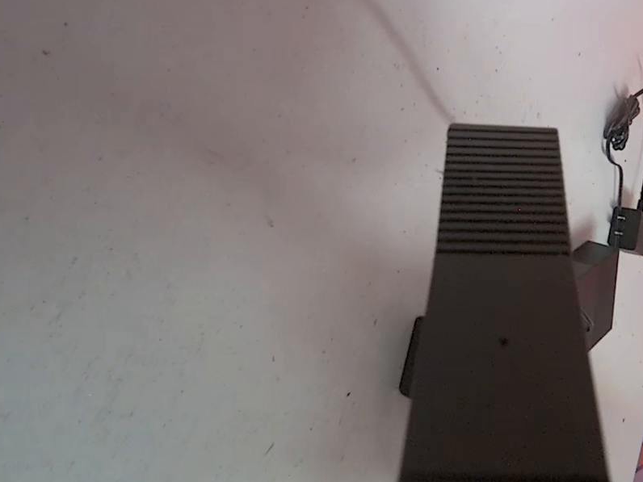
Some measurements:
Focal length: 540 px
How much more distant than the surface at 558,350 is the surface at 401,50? roughly 5.8 inches
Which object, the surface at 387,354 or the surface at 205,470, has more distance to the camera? the surface at 387,354
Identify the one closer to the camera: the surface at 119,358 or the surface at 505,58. the surface at 119,358
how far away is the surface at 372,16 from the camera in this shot roughly 8.1 inches
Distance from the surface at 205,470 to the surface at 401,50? roughly 6.1 inches
